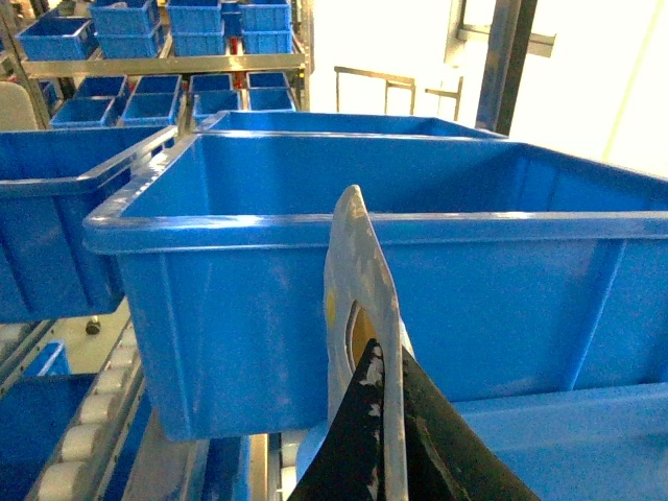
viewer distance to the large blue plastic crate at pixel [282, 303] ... 0.264 m
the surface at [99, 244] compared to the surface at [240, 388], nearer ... The surface at [99, 244]
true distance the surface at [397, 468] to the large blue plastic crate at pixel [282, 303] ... 0.201 m
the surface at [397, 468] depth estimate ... 0.069 m
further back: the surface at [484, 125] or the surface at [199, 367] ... The surface at [484, 125]
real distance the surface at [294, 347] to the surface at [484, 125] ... 0.667 m
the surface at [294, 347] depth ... 0.280 m
